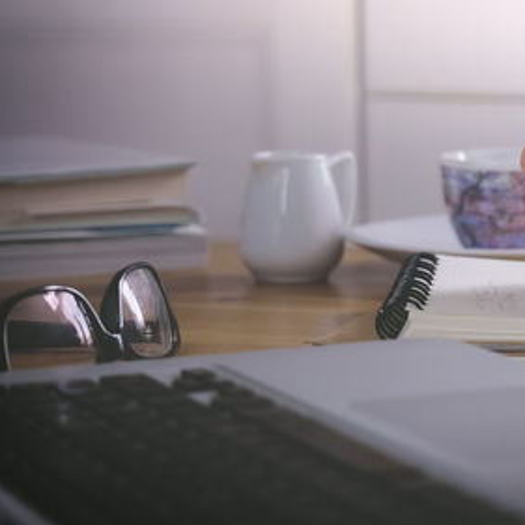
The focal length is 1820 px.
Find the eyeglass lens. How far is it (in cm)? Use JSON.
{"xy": [49, 331], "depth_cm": 75.5}
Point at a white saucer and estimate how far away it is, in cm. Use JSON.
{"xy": [423, 240], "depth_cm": 100.7}
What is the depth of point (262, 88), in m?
1.251
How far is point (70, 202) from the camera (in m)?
0.997
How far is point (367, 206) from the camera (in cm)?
125.4
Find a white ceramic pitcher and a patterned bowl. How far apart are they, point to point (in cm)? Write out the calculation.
White ceramic pitcher: at (297, 213), depth ≈ 98.8 cm
Patterned bowl: at (488, 198), depth ≈ 97.7 cm
Gap in the image plane ≈ 10.4 cm
Depth gap = 98.8 − 97.7 = 1.1 cm
Distance = √(gap in the image plane² + depth gap²) = √(10.4² + 1.1²) = 10.5 cm
